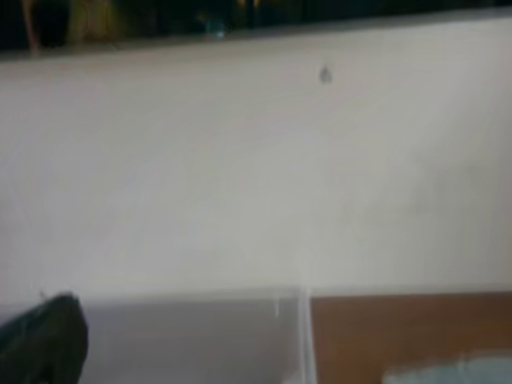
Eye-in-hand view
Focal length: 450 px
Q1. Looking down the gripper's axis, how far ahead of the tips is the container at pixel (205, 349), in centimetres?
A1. 24.5cm

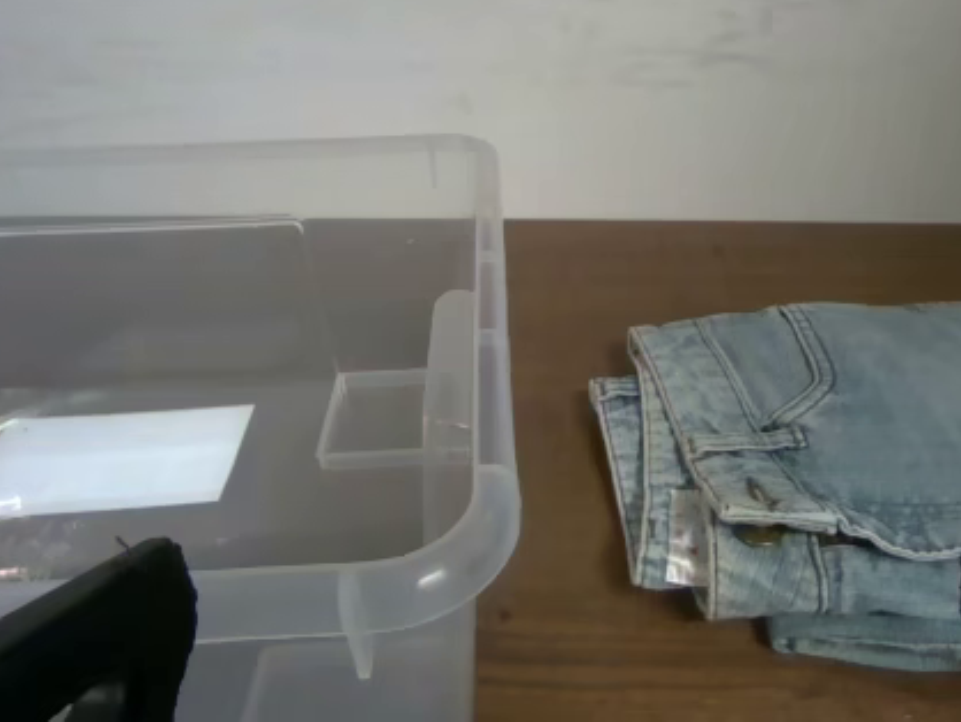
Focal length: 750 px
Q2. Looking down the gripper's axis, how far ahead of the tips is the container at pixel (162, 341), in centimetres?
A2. 28.5cm

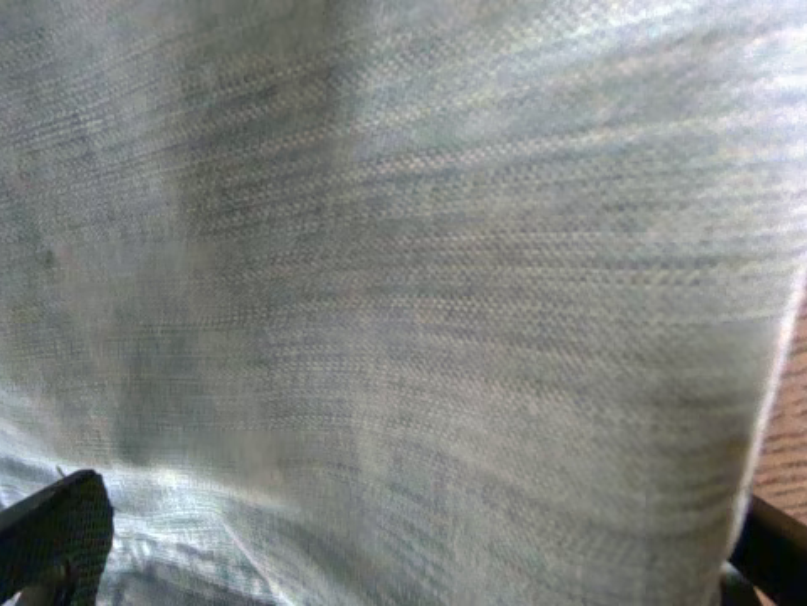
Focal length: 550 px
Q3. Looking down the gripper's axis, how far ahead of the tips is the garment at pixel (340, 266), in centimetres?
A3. 2.5cm

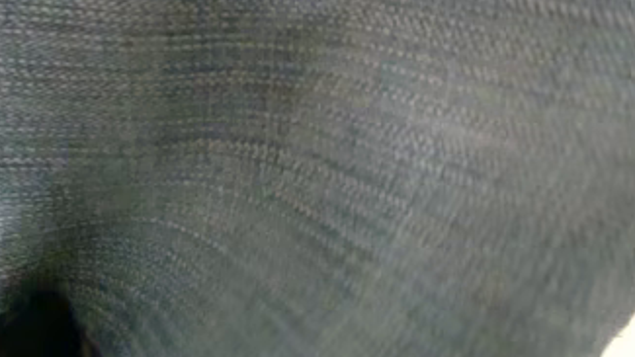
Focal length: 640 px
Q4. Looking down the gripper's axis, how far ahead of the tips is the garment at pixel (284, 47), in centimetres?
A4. 1.7cm

